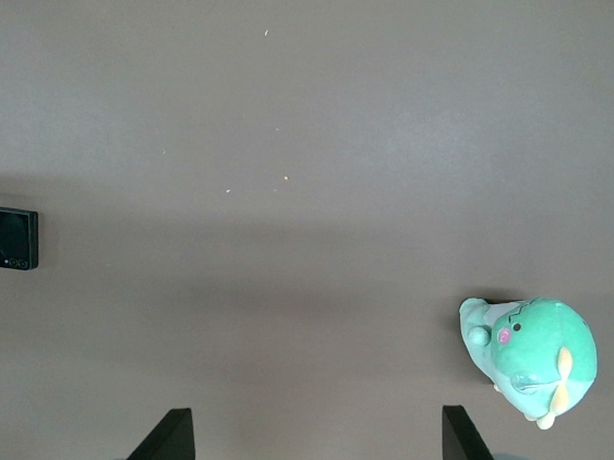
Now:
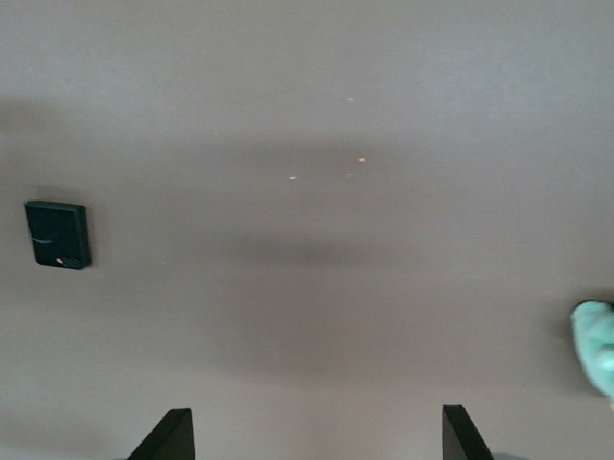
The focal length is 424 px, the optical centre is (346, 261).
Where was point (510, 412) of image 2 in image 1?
[415, 401]
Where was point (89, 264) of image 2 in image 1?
[37, 266]
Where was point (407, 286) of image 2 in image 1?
[324, 286]
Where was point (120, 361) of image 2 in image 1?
[57, 363]
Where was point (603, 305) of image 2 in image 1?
[480, 300]
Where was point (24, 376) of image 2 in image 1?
out of view
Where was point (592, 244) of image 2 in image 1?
[470, 250]
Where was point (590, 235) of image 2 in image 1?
[468, 243]
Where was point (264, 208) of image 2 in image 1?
[203, 218]
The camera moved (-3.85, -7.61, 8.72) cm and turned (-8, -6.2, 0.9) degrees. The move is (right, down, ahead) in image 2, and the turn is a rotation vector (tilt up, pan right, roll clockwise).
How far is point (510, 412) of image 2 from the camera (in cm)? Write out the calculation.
Same point in image 1: (415, 401)
Lens distortion: small
With the camera's turn undone = (415, 401) rotated by (8, 6.2, -0.9) degrees = (462, 339)
Disparity in y = 339 - 412 = -73 px
Pixels from centre = 339 - 261 = 78 px
Depth = (focal length · move down - pixels from centre · move ahead) / disparity = (424 · (-7.61) - 78 · 8.72) / (-73) = (-3226.64 - 680.16) / (-73) = -3906.8 / (-73) = 53.5 cm
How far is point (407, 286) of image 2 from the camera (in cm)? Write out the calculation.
Same point in image 1: (324, 286)
Lens distortion: small
With the camera's turn undone = (324, 286) rotated by (8, 6.2, -0.9) degrees = (370, 227)
Disparity in y = 227 - 286 = -59 px
Pixels from centre = 227 - 261 = -34 px
Depth = (focal length · move down - pixels from centre · move ahead) / disparity = (424 · (-7.61) - (-34) · 8.72) / (-59) = (-3226.64 - (-296.48)) / (-59) = -2930.16 / (-59) = 49.7 cm
